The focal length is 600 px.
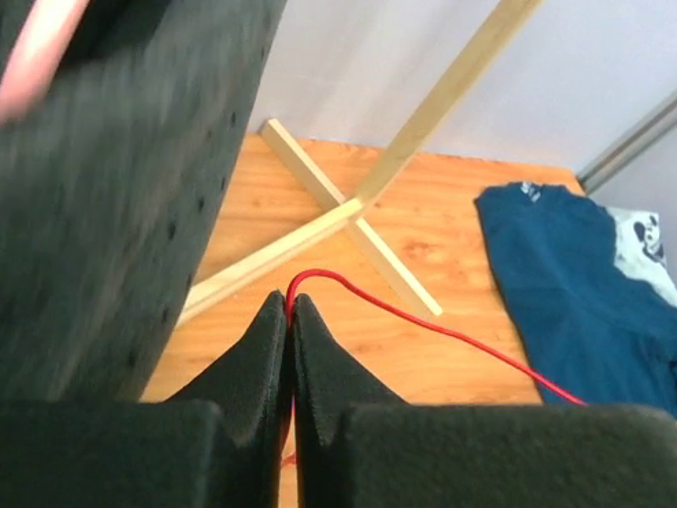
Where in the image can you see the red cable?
(460, 336)

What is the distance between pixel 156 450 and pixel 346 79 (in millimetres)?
628

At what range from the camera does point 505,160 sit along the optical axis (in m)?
0.858

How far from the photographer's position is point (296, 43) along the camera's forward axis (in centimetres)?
56.6

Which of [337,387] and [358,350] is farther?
[358,350]

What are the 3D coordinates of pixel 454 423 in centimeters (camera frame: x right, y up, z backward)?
(0.7, -1.0, -3.5)

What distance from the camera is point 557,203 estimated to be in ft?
2.709

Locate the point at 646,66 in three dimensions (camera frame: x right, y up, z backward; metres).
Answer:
(0.385, 0.236, -0.765)

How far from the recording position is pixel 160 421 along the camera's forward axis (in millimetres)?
34

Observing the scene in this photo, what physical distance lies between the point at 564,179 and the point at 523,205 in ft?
0.555

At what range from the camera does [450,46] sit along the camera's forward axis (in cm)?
63.3

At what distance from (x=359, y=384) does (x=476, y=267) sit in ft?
2.065

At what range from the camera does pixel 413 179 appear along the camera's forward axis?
73.8 cm

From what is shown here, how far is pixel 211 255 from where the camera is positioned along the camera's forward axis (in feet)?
1.758

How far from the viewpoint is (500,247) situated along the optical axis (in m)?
0.724

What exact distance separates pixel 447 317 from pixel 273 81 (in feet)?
0.996

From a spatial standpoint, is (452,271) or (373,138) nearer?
(452,271)

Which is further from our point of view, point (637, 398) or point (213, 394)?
point (637, 398)
